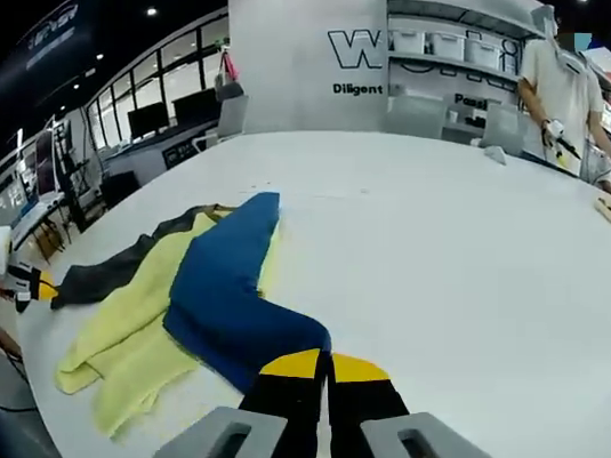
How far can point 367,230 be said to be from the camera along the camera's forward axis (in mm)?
334

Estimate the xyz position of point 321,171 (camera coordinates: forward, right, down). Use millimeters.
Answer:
(543, 36, -131)

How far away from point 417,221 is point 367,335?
0.708ft

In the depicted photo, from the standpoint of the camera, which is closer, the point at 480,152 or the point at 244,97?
the point at 480,152

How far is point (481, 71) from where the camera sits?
1286 mm

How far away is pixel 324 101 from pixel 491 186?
2322mm

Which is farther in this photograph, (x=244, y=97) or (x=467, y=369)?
(x=244, y=97)

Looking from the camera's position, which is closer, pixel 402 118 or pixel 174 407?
pixel 174 407

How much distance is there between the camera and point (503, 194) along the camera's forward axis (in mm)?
404

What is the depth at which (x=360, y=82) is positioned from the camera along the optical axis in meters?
2.144

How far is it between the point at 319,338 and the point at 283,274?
153 millimetres

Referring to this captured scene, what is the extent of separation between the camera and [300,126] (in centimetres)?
256.0

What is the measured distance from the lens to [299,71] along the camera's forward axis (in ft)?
7.283

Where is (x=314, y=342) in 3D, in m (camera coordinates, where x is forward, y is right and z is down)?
(0.126, 0.005, 0.064)

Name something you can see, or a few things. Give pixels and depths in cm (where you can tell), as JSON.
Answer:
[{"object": "yellow-green panel", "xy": [135, 327], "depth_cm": 21.3}, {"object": "person", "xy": [563, 88]}, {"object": "dark grey panel", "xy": [112, 271]}, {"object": "blue panel", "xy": [232, 288]}, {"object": "counter", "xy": [455, 252], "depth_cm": 27.2}]

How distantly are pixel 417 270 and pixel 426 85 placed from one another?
8.182 feet

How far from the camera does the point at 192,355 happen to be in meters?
0.188

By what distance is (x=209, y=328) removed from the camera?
0.571 ft
